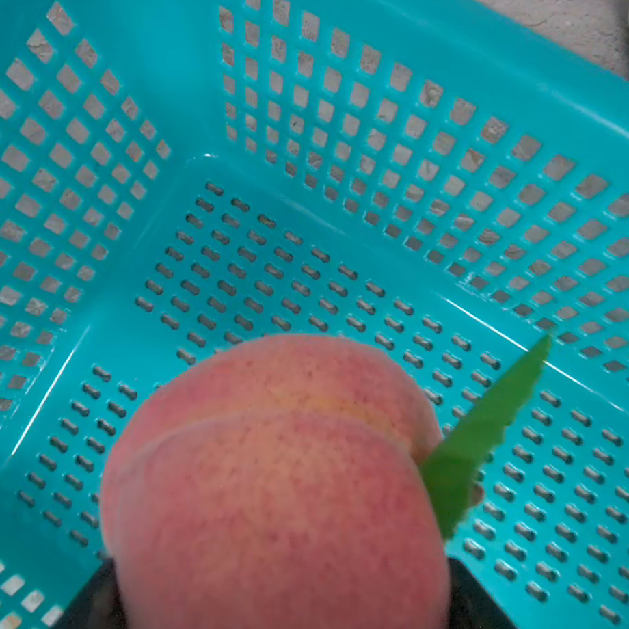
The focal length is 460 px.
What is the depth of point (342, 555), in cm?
7.2
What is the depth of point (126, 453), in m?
0.091
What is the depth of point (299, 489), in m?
0.075
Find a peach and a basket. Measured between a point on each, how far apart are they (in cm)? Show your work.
Peach: pixel (280, 558), depth ≈ 7.2 cm
Basket: pixel (167, 151), depth ≈ 21.1 cm
Difference across the image ≈ 12.2 cm
Depth difference = 21.1 − 7.2 = 13.9 cm
Straight-line distance = √(difference across the image² + depth difference²) = √(12.2² + 13.9²) = 18.5 cm
